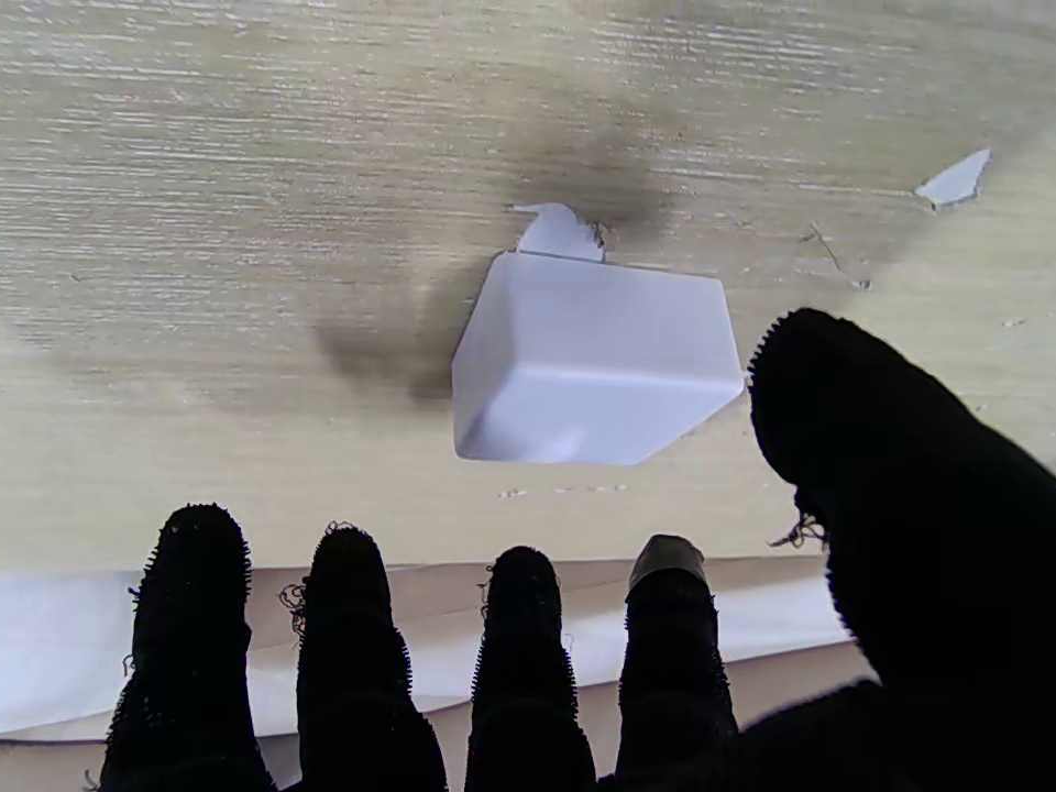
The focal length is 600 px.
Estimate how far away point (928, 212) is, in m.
0.13
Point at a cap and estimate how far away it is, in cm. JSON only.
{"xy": [589, 359], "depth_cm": 12.7}
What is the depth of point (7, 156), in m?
0.11
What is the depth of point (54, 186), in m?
0.11
